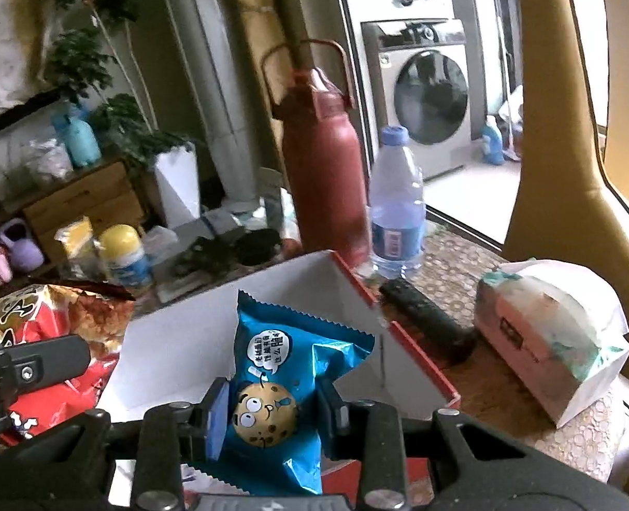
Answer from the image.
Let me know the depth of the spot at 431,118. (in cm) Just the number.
177.1

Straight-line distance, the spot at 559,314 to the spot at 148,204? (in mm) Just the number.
1780

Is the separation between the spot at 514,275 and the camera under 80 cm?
Yes

